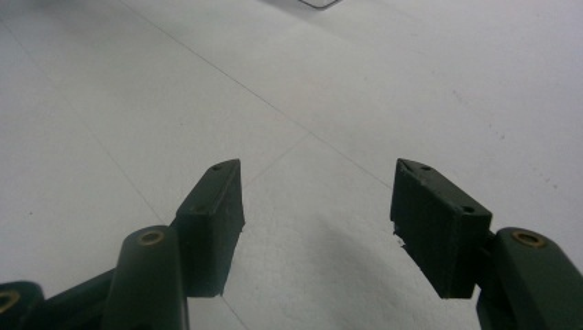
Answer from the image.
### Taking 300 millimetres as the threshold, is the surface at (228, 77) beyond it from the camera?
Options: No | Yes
No

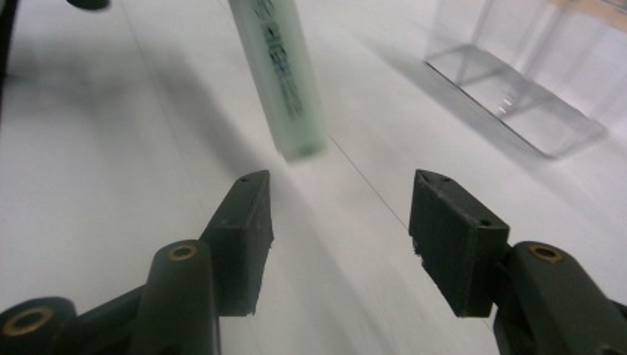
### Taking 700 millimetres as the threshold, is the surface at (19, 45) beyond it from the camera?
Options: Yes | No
No

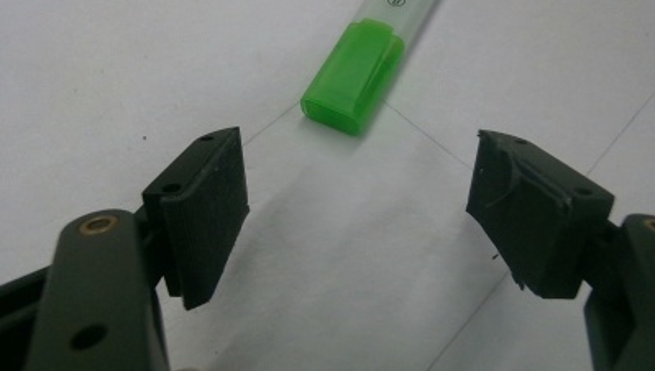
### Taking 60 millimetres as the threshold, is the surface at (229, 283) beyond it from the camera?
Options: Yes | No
Yes

